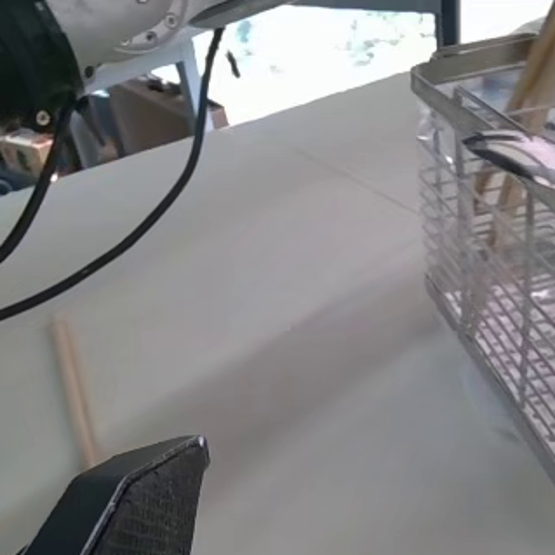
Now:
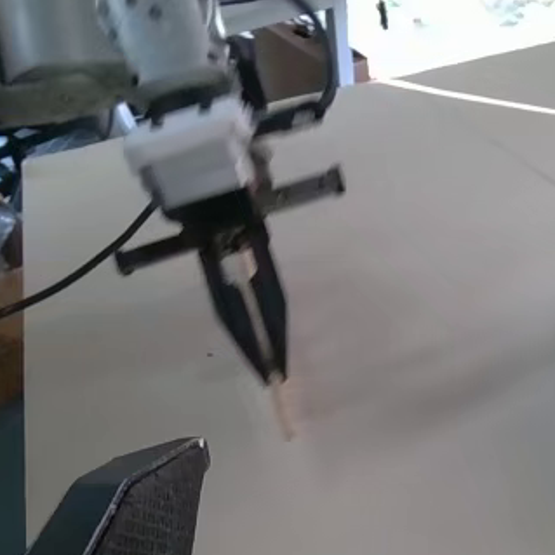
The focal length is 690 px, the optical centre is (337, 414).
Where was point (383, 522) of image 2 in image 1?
[268, 546]
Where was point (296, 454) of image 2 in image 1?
hidden
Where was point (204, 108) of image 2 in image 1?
moved
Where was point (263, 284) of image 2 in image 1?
moved
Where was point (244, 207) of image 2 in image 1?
moved
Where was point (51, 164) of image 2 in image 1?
out of view
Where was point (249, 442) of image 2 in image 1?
hidden
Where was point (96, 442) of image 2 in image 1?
out of view
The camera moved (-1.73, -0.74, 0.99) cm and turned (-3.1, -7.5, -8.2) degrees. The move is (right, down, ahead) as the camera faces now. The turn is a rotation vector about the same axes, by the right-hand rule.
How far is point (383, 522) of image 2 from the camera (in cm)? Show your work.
Match in image 1: (268, 546)
Lens distortion: small
With the camera's turn undone = (268, 546) rotated by (3.1, 7.5, 8.2) degrees = (343, 502)
Disparity in x = 343 - 383 = -40 px
Pixels from centre = 343 - 337 = 6 px
Depth = (focal length × move right - pixels from centre × move ahead) / disparity = (690 × (-1.73) - 6 × 0.99) / (-40) = (-1193.7 - 5.94) / (-40) = -1199.64 / (-40) = 30.0 cm
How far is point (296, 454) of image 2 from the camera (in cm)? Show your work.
Match in image 1: hidden, so can't triangulate
Depth ≈ 33.3 cm
